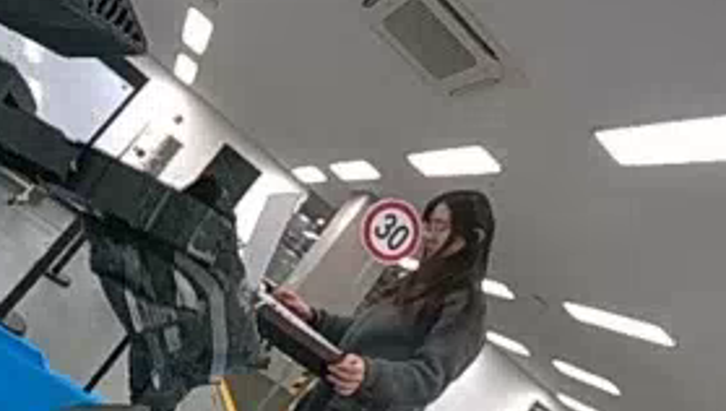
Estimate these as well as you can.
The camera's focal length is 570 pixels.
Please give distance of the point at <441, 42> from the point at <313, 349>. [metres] 2.51 m
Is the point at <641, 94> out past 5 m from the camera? nope
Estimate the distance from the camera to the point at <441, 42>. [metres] 3.35 m
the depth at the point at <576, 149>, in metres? 3.40 m
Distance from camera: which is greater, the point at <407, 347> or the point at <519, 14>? the point at <519, 14>
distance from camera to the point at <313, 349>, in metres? 1.26 m
